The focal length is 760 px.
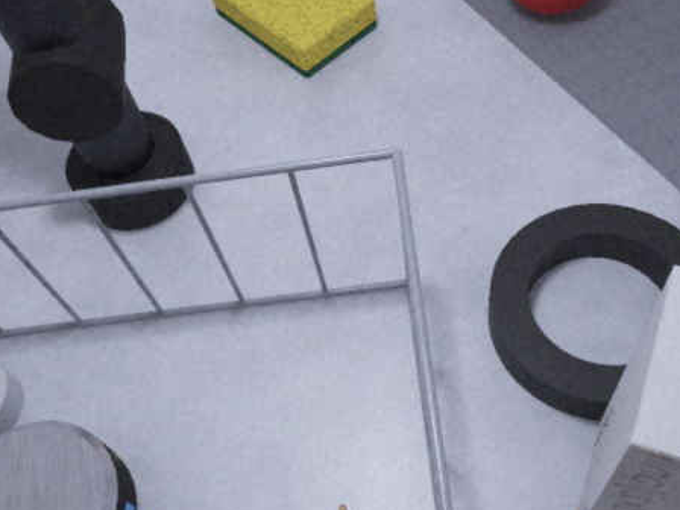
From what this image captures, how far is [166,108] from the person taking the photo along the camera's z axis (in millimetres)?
527

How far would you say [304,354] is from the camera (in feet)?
1.354

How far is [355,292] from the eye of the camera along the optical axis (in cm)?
42.5

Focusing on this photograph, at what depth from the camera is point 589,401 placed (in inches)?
13.98

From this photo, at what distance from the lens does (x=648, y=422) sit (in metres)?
0.222

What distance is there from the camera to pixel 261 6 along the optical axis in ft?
1.740

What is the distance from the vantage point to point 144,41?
0.566m

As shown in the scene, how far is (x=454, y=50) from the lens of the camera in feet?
1.709

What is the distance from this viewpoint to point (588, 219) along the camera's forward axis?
407mm
